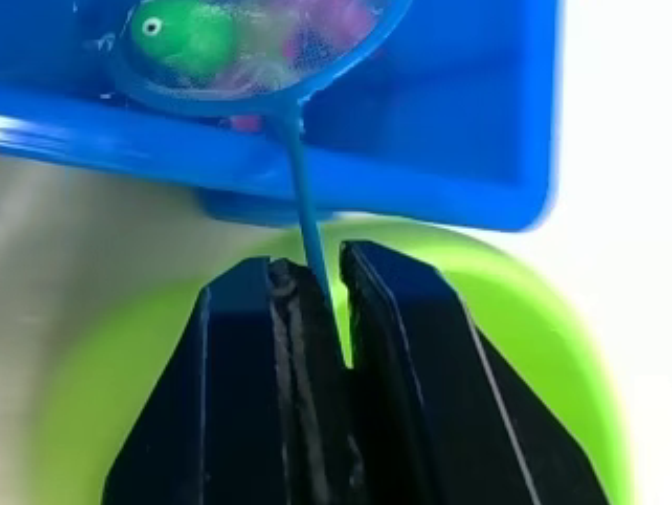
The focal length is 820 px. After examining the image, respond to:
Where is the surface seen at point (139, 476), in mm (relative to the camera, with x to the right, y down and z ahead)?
(-15, 17, 62)

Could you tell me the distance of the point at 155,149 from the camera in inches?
5.20

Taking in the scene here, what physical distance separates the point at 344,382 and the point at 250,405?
11mm

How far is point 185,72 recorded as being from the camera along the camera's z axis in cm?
16.9

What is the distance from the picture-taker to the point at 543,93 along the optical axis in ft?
0.622

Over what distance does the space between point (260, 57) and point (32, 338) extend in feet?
0.273

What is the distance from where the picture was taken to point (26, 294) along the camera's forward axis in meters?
0.185

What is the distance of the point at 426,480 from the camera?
62 mm

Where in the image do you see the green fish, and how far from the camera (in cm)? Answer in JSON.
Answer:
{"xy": [189, 30], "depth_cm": 17.2}

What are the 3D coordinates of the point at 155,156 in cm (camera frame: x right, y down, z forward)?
(-3.0, -1.6, 13.2)

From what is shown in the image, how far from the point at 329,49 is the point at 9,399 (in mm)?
106

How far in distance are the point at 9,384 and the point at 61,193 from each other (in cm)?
4.5

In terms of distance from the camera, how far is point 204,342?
0.071 metres

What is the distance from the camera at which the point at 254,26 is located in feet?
0.557

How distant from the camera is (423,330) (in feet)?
0.238
